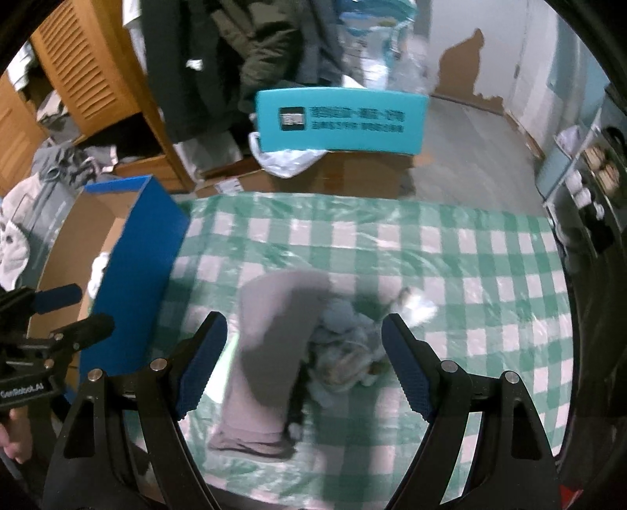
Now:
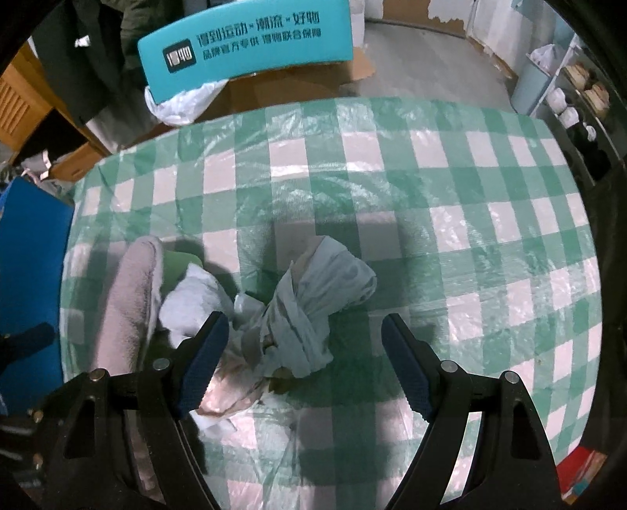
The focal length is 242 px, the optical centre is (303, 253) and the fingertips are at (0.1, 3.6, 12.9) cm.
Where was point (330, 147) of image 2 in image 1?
[413, 234]
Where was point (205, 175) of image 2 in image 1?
[333, 235]
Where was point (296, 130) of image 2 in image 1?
[395, 219]
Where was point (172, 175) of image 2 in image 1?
[307, 227]
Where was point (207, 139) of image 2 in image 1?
[334, 209]
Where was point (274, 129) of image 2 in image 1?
[381, 215]
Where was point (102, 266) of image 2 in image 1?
[236, 278]
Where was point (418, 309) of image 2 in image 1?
[451, 333]
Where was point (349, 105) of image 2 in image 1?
[426, 208]
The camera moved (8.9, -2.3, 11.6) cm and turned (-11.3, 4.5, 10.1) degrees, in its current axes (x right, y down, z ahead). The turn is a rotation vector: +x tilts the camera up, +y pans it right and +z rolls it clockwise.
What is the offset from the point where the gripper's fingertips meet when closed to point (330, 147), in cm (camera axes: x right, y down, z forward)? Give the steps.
In image 1: (413, 234)
Lens distortion: too large to triangulate
Depth by eye ≈ 17.8 cm
Right of the camera ≈ 2.1 cm
Down from the camera ≈ -8.4 cm
Offset = (right, down, depth) − fingertips = (2.1, -8.4, 17.8) − (0.1, 3.6, 12.9) = (2.0, -12.0, 4.9) cm
Between the fingers? no
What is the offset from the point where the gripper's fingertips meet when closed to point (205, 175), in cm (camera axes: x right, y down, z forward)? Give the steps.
In image 1: (333, 235)
Lens distortion: too large to triangulate
Depth by eye ≈ 18.8 cm
Right of the camera ≈ -8.4 cm
Down from the camera ≈ -6.7 cm
Offset = (right, down, depth) − fingertips = (-8.4, -6.7, 18.8) − (0.1, 3.6, 12.9) = (-8.5, -10.3, 5.9) cm
Between the fingers? no
